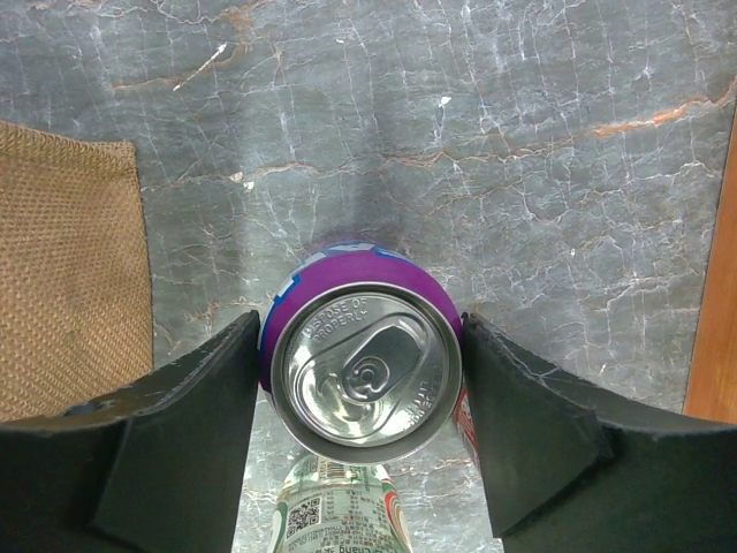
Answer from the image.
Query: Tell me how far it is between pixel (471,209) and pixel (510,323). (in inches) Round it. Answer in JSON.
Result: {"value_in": 3}
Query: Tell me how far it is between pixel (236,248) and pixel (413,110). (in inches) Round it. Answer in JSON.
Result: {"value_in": 4}
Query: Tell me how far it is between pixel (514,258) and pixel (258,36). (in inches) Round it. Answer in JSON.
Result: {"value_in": 7}
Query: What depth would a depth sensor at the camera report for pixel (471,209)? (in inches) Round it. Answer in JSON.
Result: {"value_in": 9}
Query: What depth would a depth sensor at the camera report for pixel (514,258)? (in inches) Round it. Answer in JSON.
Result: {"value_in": 10}
